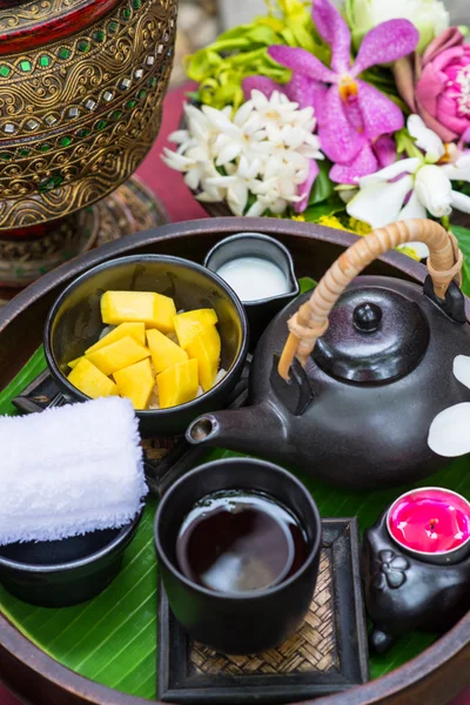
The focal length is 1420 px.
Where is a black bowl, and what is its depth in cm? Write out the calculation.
Position in the image: (159, 279)
Endpoints: (51, 309), (246, 342)
Apparent size = √((246 − 51)² + (342 − 309)²) = 198 px
Real size ≈ 10.8 cm
Depth = focal length × real size / apparent size = 1420 × 10.8 / 198 = 77.5 cm
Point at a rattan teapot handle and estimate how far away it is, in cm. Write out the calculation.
Position in the image: (354, 264)
Endpoints: (279, 363), (443, 229)
Apparent size = √((443 − 279)² + (363 − 229)²) = 212 px
Real size ≈ 9.7 cm
Depth = focal length × real size / apparent size = 1420 × 9.7 / 212 = 65.0 cm
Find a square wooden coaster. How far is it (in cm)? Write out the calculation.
Position in the image: (289, 662)
Endpoints: (162, 699), (362, 603)
Apparent size = √((362 − 162)² + (699 − 603)²) = 222 px
Real size ≈ 10.6 cm
Depth = focal length × real size / apparent size = 1420 × 10.6 / 222 = 67.8 cm
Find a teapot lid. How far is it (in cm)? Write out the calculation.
Position in the image: (373, 336)
Endpoints: (314, 357), (425, 317)
Apparent size = √((425 − 314)² + (357 − 317)²) = 118 px
Real size ≈ 5.8 cm
Depth = focal length × real size / apparent size = 1420 × 5.8 / 118 = 69.8 cm
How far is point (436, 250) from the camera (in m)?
0.687
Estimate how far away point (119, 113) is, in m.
0.806
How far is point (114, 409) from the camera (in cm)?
69.5
